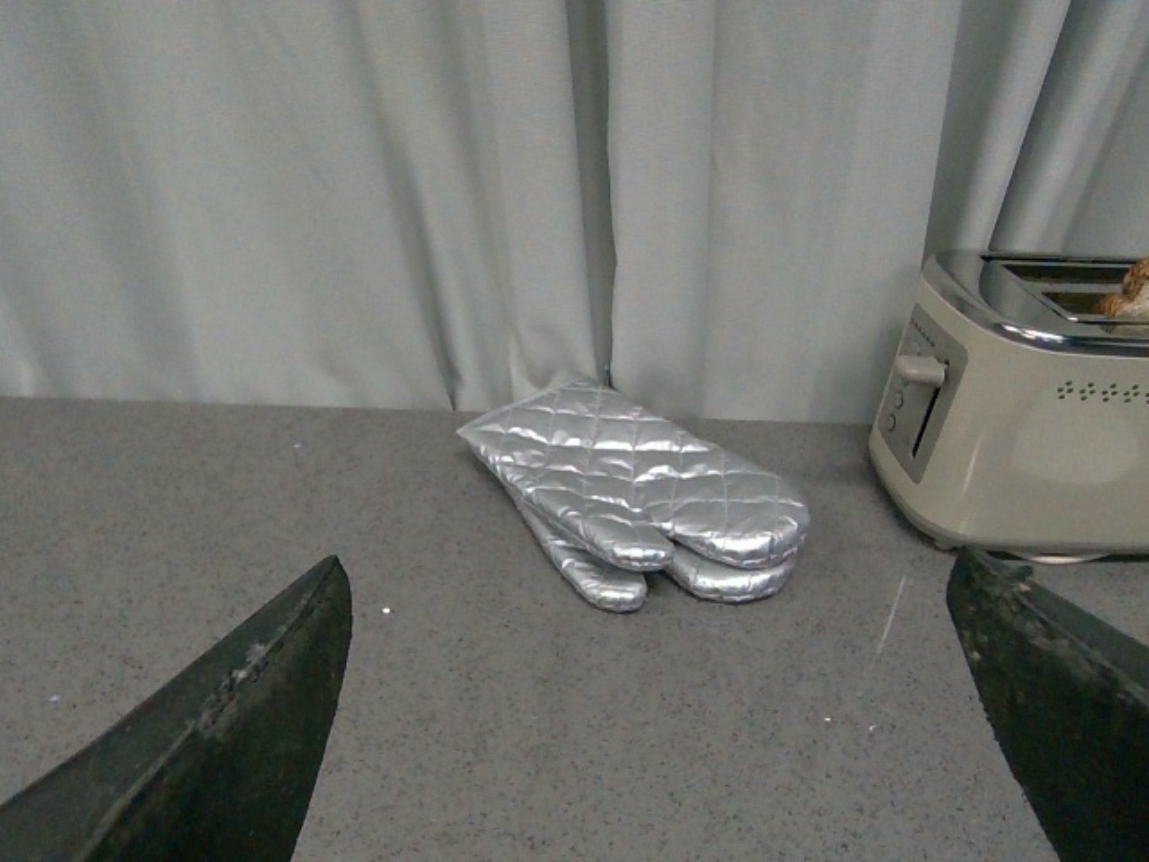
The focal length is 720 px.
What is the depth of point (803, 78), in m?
0.522
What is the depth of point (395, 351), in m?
0.658
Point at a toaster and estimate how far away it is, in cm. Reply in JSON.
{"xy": [1011, 430], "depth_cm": 46.2}
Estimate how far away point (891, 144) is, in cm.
53.8
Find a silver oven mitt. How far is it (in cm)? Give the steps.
Pixel: (616, 489)
Edges: (467, 425), (778, 588)
Apparent size = sqrt((778 - 467)^2 + (588 - 425)^2) = 351 px
Actual size ≈ 27.8 cm
Depth = focal length * actual size / apparent size = 720 * 27.8 / 351 = 57.0 cm
